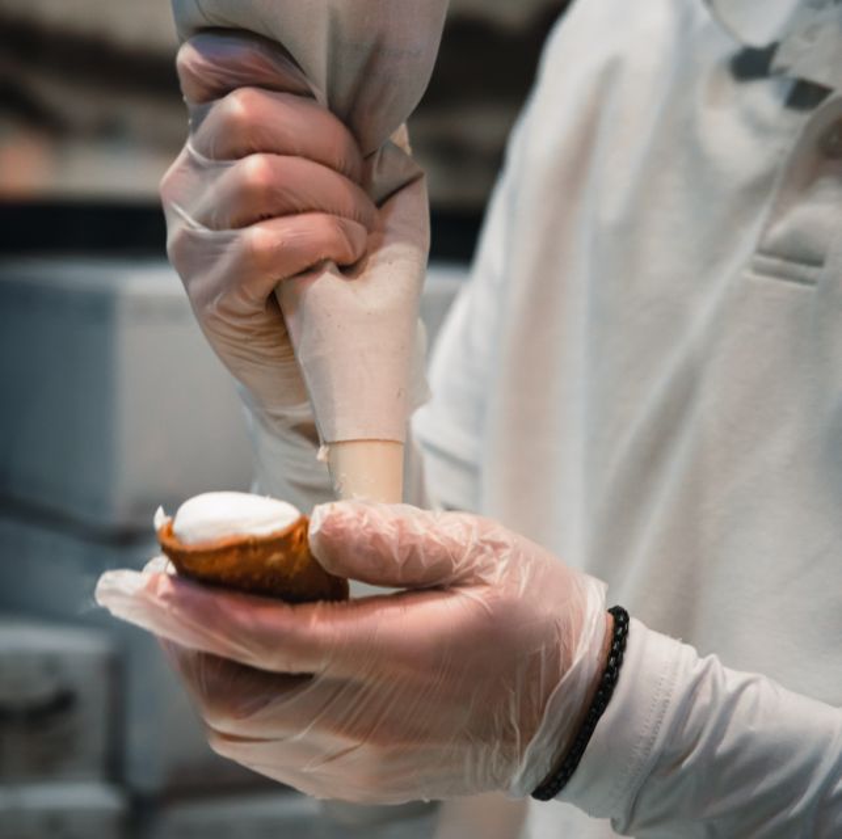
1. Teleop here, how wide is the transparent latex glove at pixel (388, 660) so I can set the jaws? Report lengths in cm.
10.2 cm
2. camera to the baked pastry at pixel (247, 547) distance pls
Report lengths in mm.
669 mm
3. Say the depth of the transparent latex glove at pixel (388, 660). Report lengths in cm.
69.0 cm
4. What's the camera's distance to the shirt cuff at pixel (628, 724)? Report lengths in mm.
746 mm
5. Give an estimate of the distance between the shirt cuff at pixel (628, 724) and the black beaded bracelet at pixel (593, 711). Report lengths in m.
0.014 m
